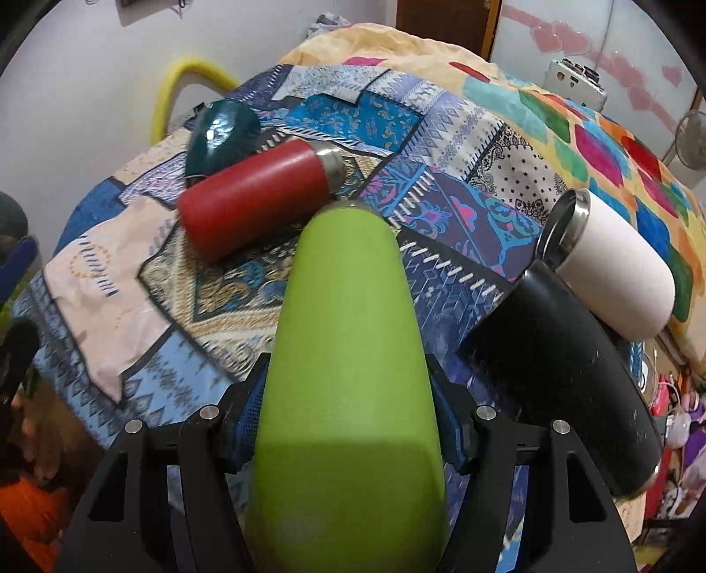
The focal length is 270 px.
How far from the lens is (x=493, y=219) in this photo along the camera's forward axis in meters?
0.216

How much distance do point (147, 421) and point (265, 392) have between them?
0.404 ft

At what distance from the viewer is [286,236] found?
0.668ft

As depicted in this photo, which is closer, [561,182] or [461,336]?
[461,336]

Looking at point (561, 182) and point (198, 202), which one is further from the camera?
point (561, 182)

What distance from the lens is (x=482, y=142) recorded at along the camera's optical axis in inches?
13.58

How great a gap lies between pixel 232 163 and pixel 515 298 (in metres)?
0.241

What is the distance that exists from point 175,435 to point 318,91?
55.7cm

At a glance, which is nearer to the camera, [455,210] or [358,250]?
[358,250]

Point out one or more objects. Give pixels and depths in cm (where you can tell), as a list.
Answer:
- black cup [565, 375]: 10.2 cm
- white cup [613, 278]
- lime green cup [349, 353]: 8.2 cm

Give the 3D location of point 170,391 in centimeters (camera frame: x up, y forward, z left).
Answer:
(-6.5, 14.3, 11.4)

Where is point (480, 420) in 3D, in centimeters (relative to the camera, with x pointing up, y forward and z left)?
(-3.8, 6.8, -4.0)

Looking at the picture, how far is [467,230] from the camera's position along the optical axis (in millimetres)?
209

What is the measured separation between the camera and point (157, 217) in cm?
21.7

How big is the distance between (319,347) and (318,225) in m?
0.075

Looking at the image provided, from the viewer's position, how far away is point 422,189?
0.764 ft

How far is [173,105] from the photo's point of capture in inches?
31.22

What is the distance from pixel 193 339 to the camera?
0.164 metres
